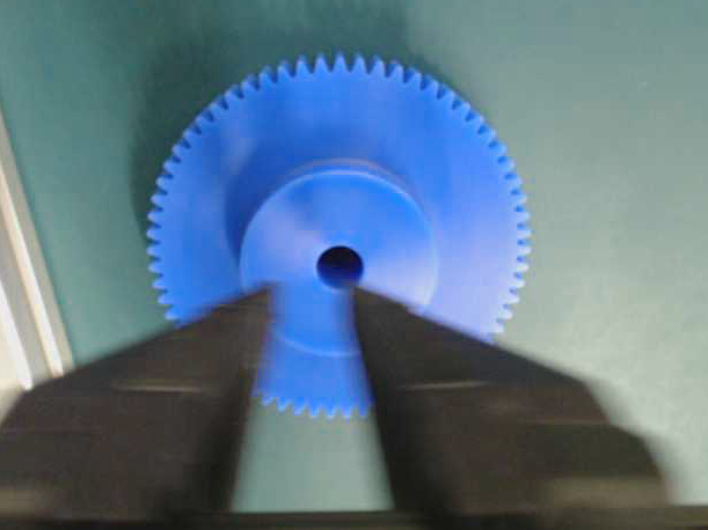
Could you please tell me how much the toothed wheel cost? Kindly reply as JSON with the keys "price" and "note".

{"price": null, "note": "Sorry, the price can't be told from the photo."}

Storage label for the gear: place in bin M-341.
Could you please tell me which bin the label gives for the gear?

Bin M-341.

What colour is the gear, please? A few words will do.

The gear is blue.

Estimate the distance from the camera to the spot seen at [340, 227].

19.0 cm

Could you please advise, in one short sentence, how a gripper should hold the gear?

Please grip it gently by its raised central hub, keeping pressure off the teeth.

